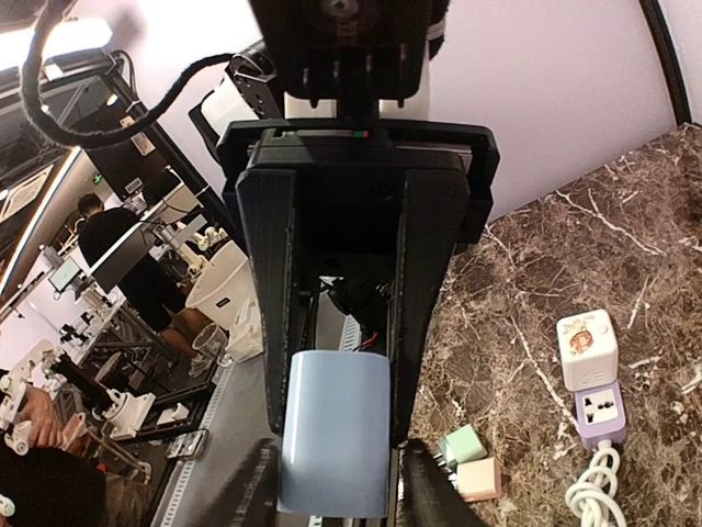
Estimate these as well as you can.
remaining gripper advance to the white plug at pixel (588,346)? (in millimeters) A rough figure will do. 169mm in the pointing direction.
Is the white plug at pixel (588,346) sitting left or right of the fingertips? Hmm, right.
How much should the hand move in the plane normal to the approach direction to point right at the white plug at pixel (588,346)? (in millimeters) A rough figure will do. It's 228mm right and 107mm down in the gripper's frame.
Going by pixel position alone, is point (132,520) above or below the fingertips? In the image, point (132,520) is below the fingertips.
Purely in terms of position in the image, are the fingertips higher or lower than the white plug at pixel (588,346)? The fingertips are lower in the image.
